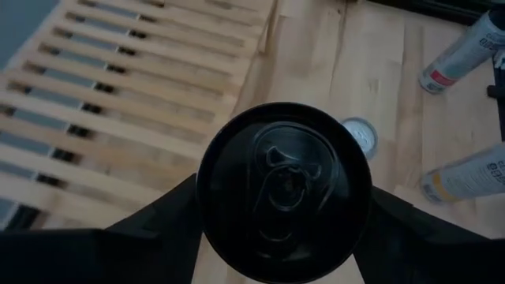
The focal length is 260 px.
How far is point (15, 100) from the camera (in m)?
0.25
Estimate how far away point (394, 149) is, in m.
0.46
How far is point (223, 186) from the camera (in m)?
0.09
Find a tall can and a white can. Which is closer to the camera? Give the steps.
Tall can: at (479, 43), depth ≈ 39.6 cm
White can: at (470, 178), depth ≈ 33.8 cm
Depths: 33.8 < 39.6
Answer: white can
